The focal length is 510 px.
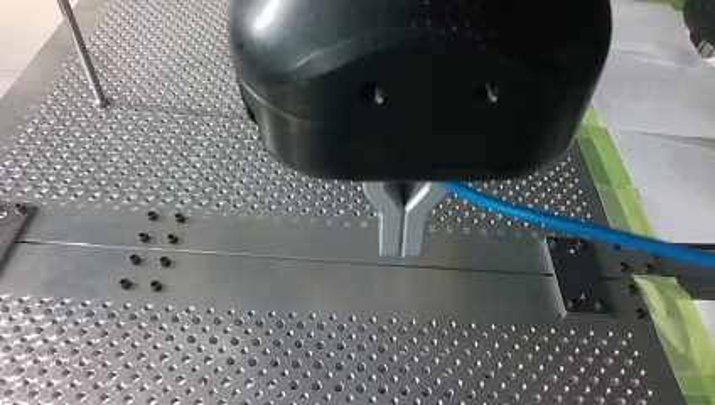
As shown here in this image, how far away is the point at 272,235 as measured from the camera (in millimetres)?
569

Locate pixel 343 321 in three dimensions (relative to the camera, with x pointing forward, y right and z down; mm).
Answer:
(506, -20, 102)

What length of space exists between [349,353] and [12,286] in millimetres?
338

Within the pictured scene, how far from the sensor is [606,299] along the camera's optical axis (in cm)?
54.4

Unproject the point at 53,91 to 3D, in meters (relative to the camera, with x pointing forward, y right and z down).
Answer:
(0.705, -0.425, -0.174)

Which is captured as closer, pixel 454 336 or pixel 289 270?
pixel 454 336

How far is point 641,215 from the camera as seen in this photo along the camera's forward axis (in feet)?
2.066

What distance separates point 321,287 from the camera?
530 mm

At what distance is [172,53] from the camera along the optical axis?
78.6 cm

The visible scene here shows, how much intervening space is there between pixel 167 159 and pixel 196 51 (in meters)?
0.243

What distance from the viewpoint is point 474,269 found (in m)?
0.560

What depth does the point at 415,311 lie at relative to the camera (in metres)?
0.520

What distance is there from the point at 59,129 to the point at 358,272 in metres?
0.433

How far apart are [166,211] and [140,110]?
0.194 metres

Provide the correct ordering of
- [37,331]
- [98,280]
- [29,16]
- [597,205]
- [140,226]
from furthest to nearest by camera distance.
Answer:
[29,16]
[597,205]
[140,226]
[98,280]
[37,331]

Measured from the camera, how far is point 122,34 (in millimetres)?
808

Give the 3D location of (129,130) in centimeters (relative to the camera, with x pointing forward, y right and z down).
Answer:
(66.5, -30.3, -11.3)

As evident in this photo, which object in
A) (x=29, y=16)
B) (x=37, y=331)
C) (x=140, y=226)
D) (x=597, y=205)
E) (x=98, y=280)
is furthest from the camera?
(x=29, y=16)

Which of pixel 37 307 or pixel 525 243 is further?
pixel 525 243

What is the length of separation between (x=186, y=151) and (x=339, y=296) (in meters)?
0.287

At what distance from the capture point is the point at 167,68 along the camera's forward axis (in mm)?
759

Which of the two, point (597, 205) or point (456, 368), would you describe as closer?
point (456, 368)

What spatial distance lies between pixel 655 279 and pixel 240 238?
0.458 m
